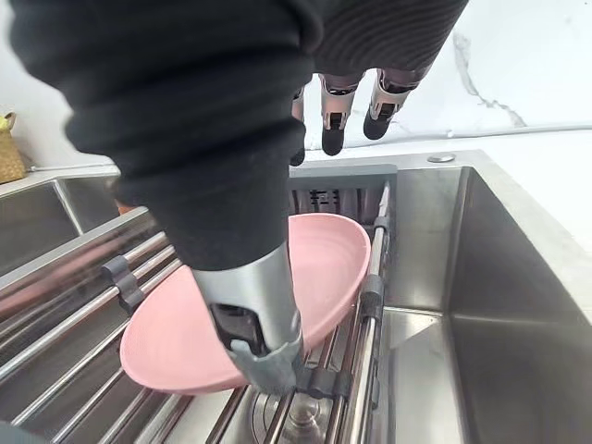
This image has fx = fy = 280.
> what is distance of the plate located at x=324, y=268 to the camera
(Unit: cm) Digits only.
23.7
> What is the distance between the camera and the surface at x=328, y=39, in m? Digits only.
0.076
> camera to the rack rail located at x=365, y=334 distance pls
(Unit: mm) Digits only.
130
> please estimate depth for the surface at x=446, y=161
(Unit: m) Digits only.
0.291
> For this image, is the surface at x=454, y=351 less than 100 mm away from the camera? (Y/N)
N.
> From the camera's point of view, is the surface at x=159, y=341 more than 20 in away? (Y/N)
N.
